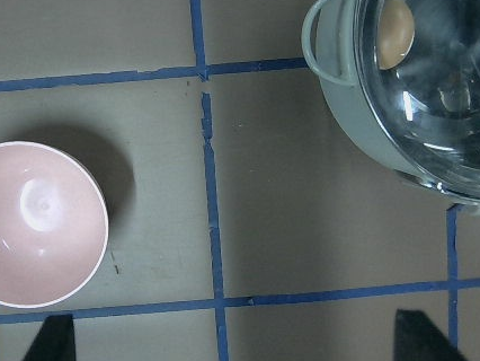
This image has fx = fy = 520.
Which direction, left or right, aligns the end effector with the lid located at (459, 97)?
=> right
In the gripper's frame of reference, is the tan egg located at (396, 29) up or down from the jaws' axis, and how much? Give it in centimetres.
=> 11.5 up
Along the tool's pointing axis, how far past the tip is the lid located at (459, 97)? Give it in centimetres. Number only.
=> 32.5
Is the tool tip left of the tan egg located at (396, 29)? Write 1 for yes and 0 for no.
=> 1
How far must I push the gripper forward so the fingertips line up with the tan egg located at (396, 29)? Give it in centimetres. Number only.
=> 28.6
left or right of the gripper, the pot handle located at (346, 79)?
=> right
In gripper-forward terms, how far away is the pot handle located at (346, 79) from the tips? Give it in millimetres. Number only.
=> 240
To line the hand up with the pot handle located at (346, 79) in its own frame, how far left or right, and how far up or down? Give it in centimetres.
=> 10.2 right, 7.5 up
